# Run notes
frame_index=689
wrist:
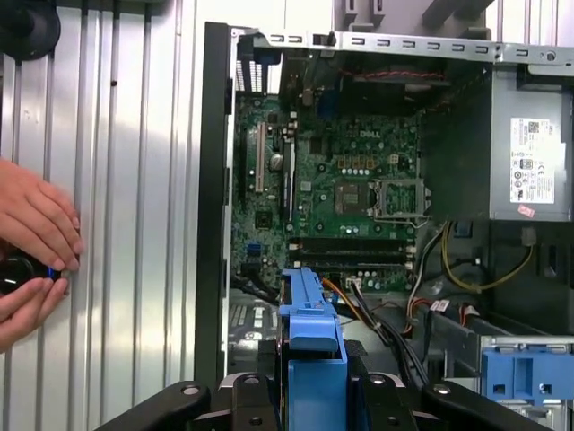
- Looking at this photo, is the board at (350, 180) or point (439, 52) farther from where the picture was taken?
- My answer is the board at (350, 180).
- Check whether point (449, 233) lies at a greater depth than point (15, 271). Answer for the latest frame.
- Yes.
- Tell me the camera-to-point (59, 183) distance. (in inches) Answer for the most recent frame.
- Somewhere near 17.9 in.
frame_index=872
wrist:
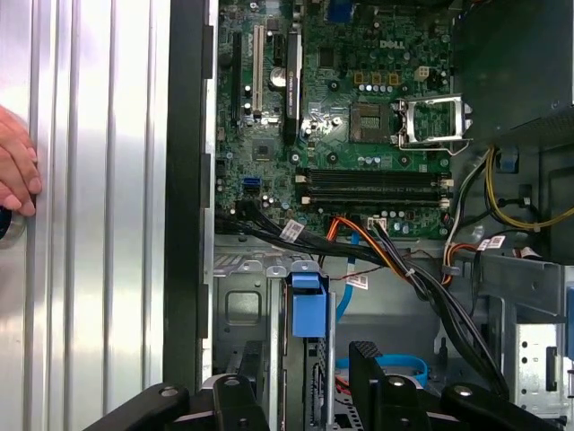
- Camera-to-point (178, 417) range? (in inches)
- It's roughly 3.9 in from the lens.
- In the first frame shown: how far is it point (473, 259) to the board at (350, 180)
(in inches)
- About 7.8 in, straight-line.
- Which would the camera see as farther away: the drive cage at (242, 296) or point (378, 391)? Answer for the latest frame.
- My answer is the drive cage at (242, 296).
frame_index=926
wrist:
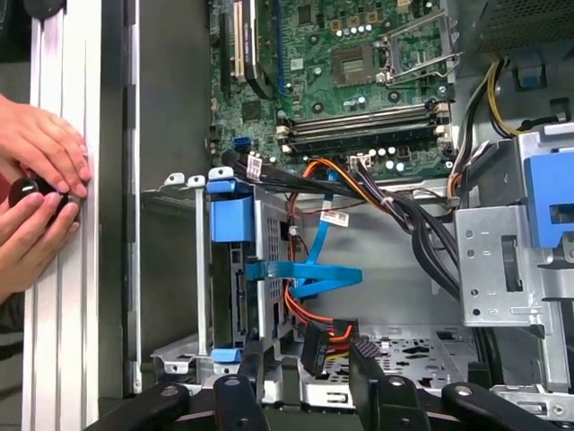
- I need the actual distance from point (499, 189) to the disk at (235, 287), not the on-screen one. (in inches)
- That's roughly 6.9 in.
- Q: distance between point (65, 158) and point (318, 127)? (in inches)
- 12.4 in
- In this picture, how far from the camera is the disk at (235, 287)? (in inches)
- It's 8.9 in away.
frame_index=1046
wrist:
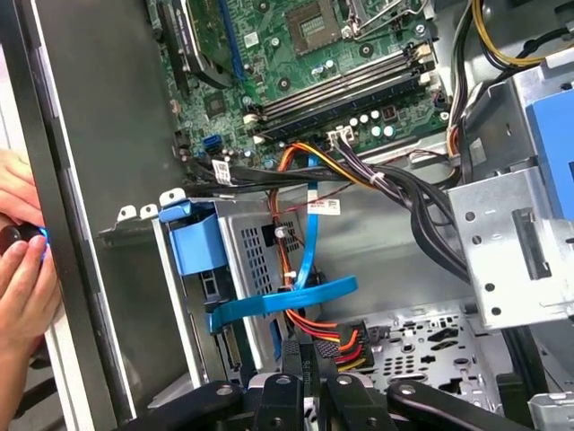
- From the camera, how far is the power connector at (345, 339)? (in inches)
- Maybe 7.3 in.
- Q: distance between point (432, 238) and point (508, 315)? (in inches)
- Somewhere around 2.2 in.
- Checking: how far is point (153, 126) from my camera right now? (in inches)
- 12.8 in or so.
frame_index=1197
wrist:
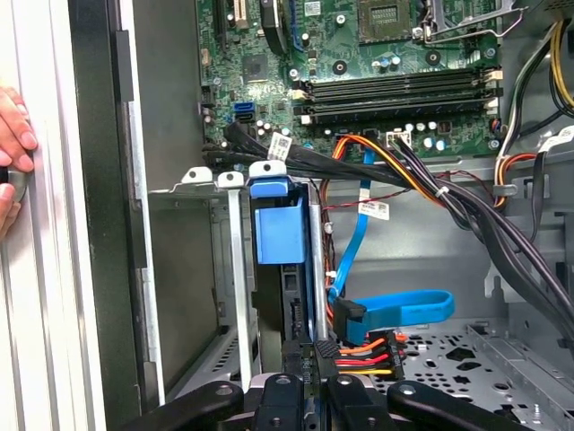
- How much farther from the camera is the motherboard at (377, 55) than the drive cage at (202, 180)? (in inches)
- Around 4.9 in deeper.
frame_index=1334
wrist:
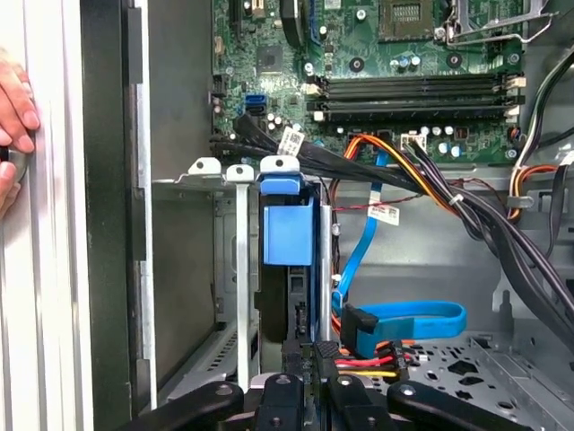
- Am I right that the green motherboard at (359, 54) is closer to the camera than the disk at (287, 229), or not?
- No.
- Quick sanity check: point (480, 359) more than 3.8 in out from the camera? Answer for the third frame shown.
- Yes.
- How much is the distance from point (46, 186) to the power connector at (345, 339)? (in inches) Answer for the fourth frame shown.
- They're about 7.6 in apart.
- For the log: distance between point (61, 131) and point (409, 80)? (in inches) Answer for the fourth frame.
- About 9.2 in apart.
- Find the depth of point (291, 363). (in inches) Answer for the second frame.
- Somewhere near 8.9 in.
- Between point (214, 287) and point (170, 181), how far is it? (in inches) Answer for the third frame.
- About 3.0 in apart.
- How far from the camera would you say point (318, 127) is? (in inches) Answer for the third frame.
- Somewhere near 14.1 in.
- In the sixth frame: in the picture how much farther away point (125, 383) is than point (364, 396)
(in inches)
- By about 2.0 in.
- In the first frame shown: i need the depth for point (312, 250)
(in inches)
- The camera is 17.5 in from point (312, 250).
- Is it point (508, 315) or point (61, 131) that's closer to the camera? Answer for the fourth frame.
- That would be point (508, 315).
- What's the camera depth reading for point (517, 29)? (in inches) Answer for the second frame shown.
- Maybe 11.3 in.
